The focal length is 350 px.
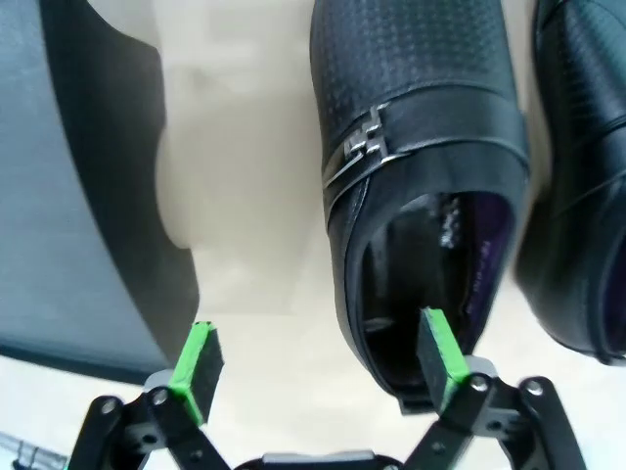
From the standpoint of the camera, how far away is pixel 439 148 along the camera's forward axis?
0.344 feet

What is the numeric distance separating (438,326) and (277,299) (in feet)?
0.45

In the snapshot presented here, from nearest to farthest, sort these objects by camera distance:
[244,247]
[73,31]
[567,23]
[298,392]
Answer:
[73,31]
[567,23]
[244,247]
[298,392]

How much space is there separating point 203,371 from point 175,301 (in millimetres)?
93

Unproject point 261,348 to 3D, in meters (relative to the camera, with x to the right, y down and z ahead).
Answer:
(-0.039, 0.077, 0.254)

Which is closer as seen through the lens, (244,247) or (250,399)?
(244,247)

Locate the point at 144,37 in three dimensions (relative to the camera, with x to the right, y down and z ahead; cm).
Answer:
(-9.5, -11.6, 15.9)

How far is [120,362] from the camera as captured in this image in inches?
7.17

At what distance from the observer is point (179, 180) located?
19.8cm

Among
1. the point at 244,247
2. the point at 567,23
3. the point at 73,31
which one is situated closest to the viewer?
the point at 73,31

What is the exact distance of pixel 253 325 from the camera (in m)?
0.24

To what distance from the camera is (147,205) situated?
0.531 feet

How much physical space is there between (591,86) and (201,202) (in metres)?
0.23

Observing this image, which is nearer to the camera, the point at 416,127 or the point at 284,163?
the point at 416,127

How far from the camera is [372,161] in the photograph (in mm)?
117

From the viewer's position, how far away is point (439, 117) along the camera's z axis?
0.11m

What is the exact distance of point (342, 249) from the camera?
0.14 m

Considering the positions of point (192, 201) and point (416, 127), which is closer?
point (416, 127)

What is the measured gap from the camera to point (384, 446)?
0.32m

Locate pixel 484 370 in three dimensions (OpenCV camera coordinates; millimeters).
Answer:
(52, 38, 94)

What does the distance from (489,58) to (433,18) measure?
0.03 m

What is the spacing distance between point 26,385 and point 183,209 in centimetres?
33.0

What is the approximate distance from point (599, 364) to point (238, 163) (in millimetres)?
416
